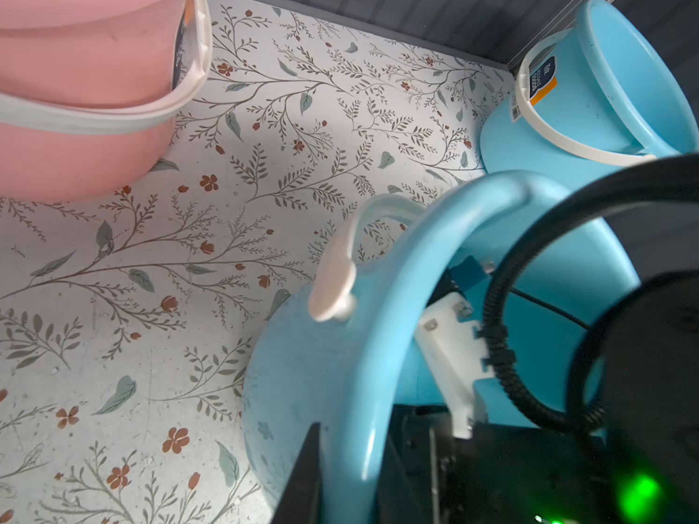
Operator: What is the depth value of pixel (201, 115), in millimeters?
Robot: 306 millimeters.
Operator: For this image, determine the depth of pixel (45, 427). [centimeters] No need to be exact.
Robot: 20 centimeters.
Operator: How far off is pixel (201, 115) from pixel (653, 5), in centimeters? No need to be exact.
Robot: 69 centimeters.
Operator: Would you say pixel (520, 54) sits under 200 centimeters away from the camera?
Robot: Yep.
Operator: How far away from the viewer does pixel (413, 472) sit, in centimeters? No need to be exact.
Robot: 13 centimeters.
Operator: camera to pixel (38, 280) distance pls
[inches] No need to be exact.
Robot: 8 inches.
